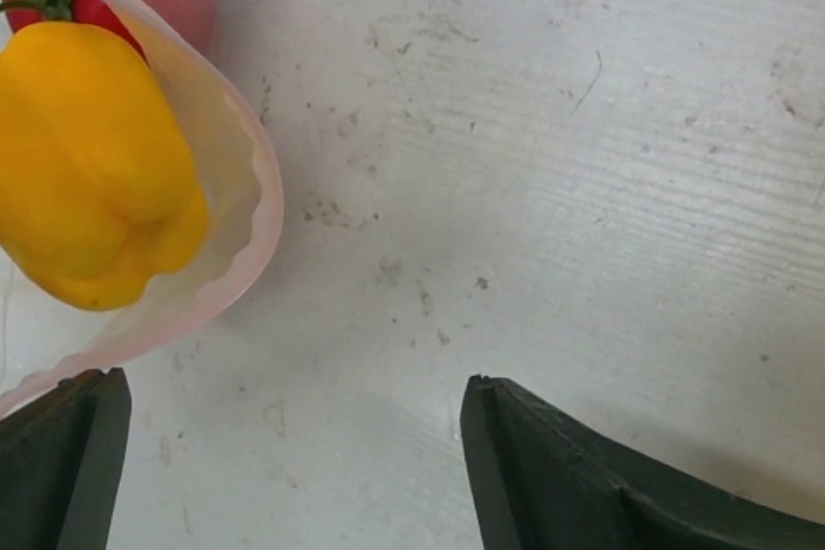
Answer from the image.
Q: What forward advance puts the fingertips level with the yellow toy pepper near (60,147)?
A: 85 millimeters
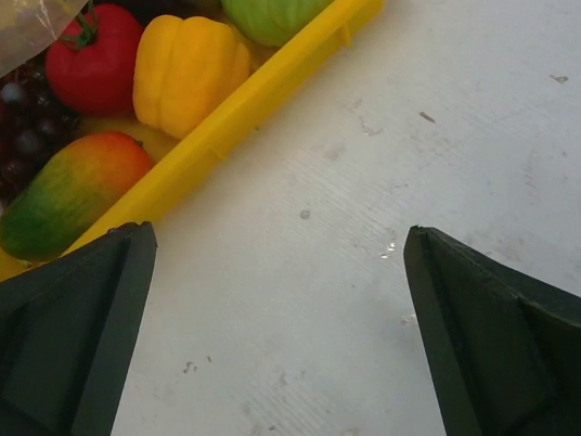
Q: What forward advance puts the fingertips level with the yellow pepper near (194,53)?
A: 173 millimeters
